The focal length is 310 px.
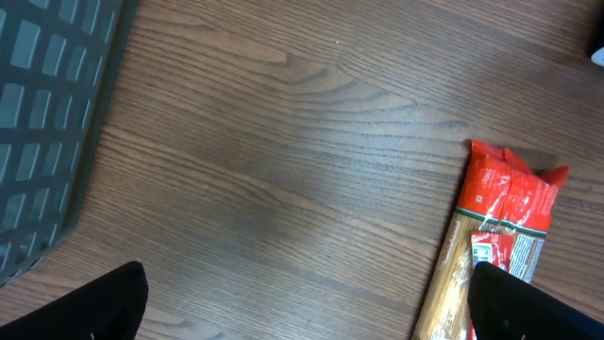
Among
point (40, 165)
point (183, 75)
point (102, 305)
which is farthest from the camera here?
point (183, 75)

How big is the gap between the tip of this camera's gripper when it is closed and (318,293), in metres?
0.235

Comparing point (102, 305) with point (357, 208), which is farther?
point (357, 208)

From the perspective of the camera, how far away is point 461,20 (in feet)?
0.948

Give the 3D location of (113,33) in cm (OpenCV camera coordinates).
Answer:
(-15.8, -11.5, 25.4)

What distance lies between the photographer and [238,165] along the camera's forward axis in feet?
0.985

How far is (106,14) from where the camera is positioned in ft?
0.775

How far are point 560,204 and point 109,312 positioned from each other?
38.1 cm

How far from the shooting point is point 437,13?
0.289 meters

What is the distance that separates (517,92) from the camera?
11.59 inches

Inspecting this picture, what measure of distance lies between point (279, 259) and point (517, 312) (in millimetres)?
255

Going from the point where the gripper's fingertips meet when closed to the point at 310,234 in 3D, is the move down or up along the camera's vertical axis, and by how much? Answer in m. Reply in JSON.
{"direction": "down", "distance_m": 0.030}

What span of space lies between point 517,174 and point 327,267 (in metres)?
0.195

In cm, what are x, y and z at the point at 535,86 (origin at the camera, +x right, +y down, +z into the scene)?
(22.5, -8.2, 29.4)

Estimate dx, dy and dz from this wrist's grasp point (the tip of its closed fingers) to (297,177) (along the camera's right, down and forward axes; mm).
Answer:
(-4, -27, 206)

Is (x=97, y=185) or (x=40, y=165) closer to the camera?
(x=40, y=165)

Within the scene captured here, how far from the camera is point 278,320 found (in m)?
0.314

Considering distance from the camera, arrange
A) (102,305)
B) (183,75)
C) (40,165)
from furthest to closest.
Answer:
(183,75) → (40,165) → (102,305)

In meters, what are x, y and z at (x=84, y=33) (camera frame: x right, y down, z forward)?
(-0.158, -0.099, 0.218)

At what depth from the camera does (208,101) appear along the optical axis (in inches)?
11.63

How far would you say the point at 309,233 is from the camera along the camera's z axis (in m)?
0.306

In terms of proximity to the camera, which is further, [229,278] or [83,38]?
[229,278]

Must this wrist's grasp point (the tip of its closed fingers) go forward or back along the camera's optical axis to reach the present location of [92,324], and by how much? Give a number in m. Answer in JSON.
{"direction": "back", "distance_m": 0.023}

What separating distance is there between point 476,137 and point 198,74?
0.906 feet

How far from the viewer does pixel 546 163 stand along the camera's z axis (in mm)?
300

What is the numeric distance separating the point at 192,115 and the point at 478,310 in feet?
0.915

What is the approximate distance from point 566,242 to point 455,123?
0.168 metres
